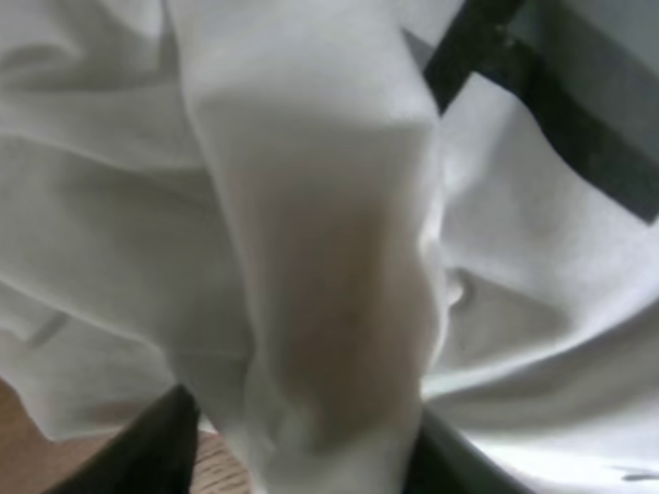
excess range of point [460, 305] relative to point [337, 98]: 0.023 metres
point [523, 345] camera distance: 0.090 metres
point [327, 163] depth from viewpoint: 0.070 metres
lens-to-point [283, 183] distance: 0.072 metres
point [283, 183] / point [523, 345] distance: 0.056 metres
lens-to-point [235, 61] distance: 0.065 metres
point [271, 242] camera depth: 0.074 metres
est. distance point [271, 242] to point [235, 61]: 0.029 metres
